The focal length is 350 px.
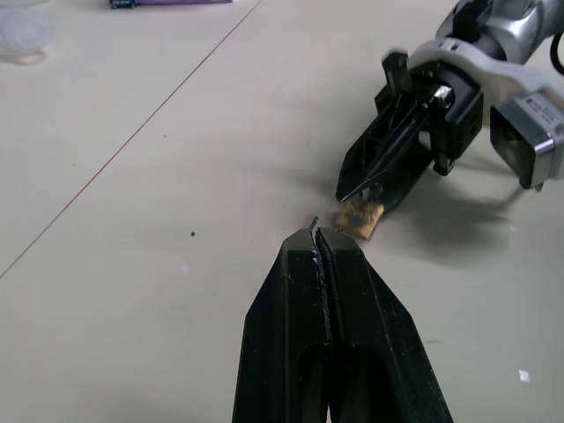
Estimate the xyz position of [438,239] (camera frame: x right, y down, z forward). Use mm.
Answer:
(95, 16, 210)

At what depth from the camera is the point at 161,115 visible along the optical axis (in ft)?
0.931

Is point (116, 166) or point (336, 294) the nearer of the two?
point (336, 294)

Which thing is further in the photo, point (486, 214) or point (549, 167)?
point (486, 214)

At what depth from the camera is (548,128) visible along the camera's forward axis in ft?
0.540

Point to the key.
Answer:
(313, 224)

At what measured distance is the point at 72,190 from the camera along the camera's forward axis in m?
0.234

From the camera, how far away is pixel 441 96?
184mm

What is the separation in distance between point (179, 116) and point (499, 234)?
0.248 m

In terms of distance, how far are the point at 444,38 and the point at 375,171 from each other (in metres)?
0.091

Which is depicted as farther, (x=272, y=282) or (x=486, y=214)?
(x=486, y=214)

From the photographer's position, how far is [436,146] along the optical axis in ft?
0.676

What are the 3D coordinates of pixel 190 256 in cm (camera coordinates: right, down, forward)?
(-5.3, 2.5, 20.0)

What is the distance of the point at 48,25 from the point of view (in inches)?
14.98

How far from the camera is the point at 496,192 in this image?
0.769 ft

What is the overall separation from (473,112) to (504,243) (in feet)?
0.272

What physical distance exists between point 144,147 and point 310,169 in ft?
0.415

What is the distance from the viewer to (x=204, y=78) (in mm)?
318
